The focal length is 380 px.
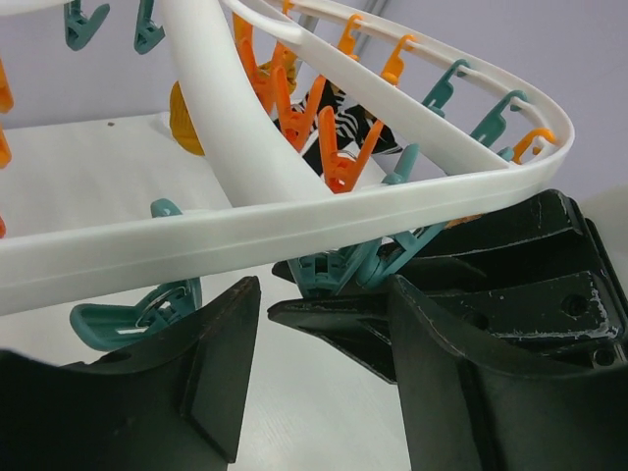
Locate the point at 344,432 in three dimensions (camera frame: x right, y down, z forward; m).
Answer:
(0.034, 0.256, 0.498)

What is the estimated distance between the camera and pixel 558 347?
0.131 metres

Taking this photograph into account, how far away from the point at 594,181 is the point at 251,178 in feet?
2.216

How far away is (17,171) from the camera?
1.768 feet

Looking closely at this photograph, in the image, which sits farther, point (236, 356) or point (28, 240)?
point (236, 356)

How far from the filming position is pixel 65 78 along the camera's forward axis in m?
0.582

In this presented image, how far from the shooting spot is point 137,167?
2.056 feet

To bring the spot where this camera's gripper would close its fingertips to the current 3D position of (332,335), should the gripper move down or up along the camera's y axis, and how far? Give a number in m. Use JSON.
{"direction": "down", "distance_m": 0.026}

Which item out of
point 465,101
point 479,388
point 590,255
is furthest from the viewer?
point 465,101

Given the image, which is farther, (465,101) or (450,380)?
(465,101)

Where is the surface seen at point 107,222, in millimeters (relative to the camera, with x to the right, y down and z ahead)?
(-304, -20, 546)

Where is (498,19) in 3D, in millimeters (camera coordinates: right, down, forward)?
(307, -371, 647)

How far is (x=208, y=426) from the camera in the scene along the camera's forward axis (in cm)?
8.7

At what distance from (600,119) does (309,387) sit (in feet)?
1.947

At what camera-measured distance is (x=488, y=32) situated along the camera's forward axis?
2.184ft

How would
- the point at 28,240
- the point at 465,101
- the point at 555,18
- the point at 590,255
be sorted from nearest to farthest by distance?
1. the point at 28,240
2. the point at 590,255
3. the point at 555,18
4. the point at 465,101

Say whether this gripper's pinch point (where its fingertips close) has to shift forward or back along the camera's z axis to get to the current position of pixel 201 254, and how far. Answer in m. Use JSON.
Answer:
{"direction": "back", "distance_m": 0.045}

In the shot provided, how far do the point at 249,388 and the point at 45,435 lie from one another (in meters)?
0.478

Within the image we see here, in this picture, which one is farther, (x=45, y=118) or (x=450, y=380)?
(x=45, y=118)

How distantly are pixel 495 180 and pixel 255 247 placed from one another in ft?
0.298

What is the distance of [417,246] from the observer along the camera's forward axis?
155mm

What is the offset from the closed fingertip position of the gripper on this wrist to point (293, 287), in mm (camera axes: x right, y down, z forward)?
(-40, 62, 452)

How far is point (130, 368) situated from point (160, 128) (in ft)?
2.345

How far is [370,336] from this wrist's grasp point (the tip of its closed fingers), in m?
0.042

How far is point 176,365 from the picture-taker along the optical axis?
70mm

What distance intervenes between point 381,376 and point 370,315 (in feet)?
0.156

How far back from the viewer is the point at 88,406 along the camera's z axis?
48mm
